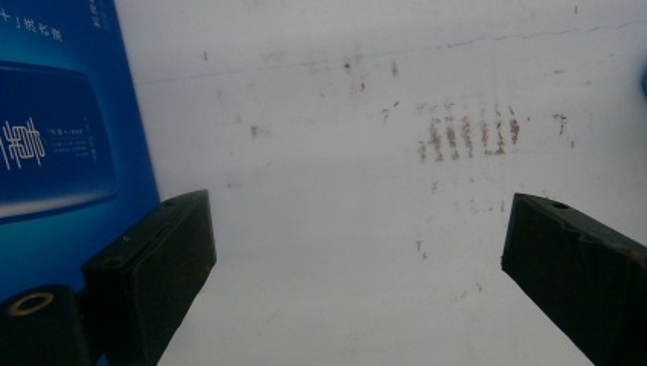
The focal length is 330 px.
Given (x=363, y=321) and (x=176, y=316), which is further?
(x=363, y=321)

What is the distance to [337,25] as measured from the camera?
217 millimetres

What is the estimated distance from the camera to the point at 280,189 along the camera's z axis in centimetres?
23.6

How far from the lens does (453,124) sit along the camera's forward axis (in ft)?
0.75

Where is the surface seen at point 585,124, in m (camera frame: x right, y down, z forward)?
(0.184, -0.042, 0.231)

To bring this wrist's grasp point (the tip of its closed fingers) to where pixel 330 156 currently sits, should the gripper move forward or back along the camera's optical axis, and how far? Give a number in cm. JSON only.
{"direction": "forward", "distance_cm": 11.9}

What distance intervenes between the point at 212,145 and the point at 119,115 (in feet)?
0.19

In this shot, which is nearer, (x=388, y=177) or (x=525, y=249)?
(x=525, y=249)

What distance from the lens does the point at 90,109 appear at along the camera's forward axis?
17.4cm

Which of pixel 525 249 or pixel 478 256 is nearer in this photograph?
pixel 525 249

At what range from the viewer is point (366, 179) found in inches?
9.28

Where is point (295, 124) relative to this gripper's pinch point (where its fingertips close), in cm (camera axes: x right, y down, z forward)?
(-2.9, -4.8, 11.5)

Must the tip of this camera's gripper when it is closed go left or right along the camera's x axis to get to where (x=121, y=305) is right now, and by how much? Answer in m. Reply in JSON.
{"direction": "left", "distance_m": 0.047}

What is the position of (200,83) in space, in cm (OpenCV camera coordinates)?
(-8.3, -6.8, 22.3)

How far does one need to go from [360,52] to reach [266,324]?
21.1 centimetres

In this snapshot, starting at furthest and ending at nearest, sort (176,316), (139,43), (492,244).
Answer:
(492,244), (139,43), (176,316)

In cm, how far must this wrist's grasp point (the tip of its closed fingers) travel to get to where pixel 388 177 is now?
12.8

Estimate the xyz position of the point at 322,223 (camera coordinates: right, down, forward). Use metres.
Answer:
(-0.001, 0.029, 0.241)

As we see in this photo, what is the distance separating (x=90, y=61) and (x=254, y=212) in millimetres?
131

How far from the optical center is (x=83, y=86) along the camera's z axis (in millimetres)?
171

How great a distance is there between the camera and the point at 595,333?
67 mm

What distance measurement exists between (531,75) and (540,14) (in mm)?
39

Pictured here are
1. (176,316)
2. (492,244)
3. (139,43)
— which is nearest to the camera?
(176,316)

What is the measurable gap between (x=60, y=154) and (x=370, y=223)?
18.4 cm

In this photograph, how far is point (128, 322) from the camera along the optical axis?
6.2cm

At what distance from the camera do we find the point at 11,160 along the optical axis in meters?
0.13

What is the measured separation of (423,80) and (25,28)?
8.34 inches
